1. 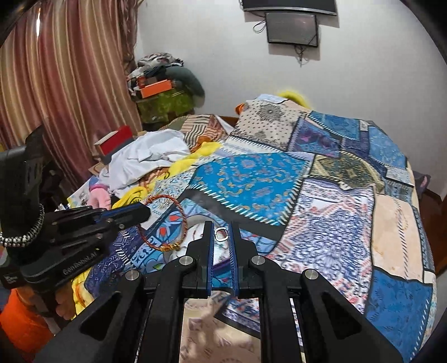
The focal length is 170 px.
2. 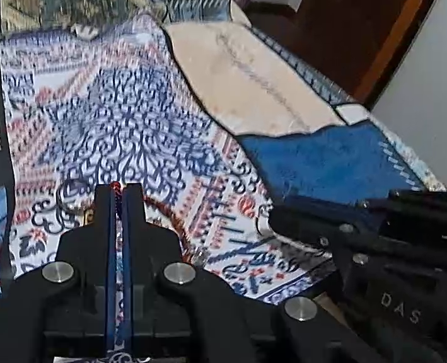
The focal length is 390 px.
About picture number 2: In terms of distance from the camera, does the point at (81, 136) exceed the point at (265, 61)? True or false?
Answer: false
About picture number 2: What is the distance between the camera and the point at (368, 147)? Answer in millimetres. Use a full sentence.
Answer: The z-distance from the camera to the point at (368, 147) is 371 mm.
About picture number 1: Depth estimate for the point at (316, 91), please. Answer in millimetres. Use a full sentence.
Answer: In camera coordinates, the point at (316, 91) has a depth of 1077 mm.
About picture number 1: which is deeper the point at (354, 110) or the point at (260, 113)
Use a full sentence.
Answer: Comparing the point at (260, 113) and the point at (354, 110), the more distant object is the point at (354, 110).
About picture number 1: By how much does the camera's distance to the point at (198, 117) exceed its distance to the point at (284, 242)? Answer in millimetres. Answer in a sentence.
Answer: The depth of the point at (198, 117) minus the depth of the point at (284, 242) comes out to 864 mm.
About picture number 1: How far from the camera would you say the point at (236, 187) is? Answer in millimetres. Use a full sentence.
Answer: The point at (236, 187) has a depth from the camera of 355 mm.
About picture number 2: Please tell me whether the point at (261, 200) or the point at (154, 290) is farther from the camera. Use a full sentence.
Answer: Of the point at (261, 200) and the point at (154, 290), the one farther from the camera is the point at (261, 200).
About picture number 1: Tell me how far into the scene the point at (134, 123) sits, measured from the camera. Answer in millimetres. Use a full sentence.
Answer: Measured from the camera, the point at (134, 123) is 1614 mm away.
